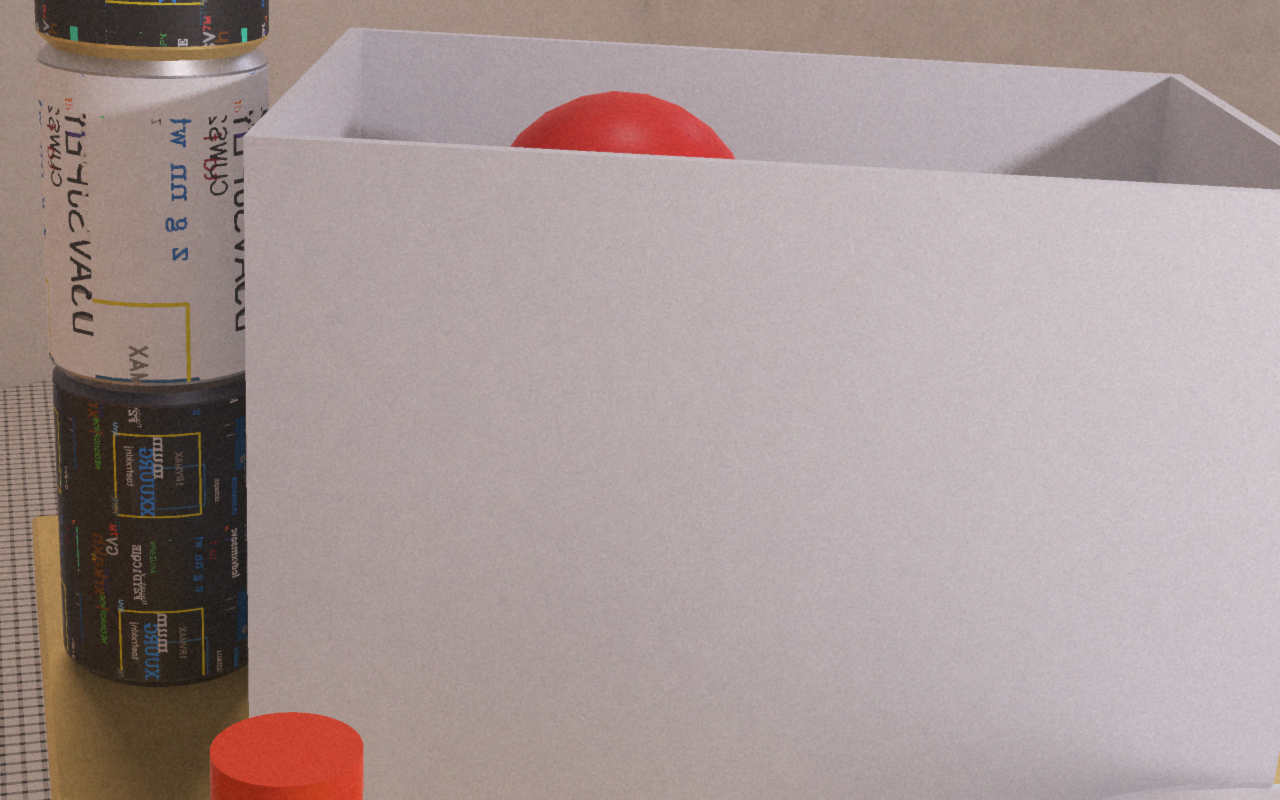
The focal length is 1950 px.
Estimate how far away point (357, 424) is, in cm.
53.6
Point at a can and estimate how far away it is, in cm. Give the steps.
Position in the image: (146, 216)
Edges: (146, 392), (152, 61)
Apparent span = √((152 - 146)² + (392 - 61)²) = 331 px
Physical span ≈ 10.8 cm
Depth = focal length × physical span / apparent span = 1950 × 10.8 / 331 = 63.6 cm
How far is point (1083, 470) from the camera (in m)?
0.541
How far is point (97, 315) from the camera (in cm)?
63.4
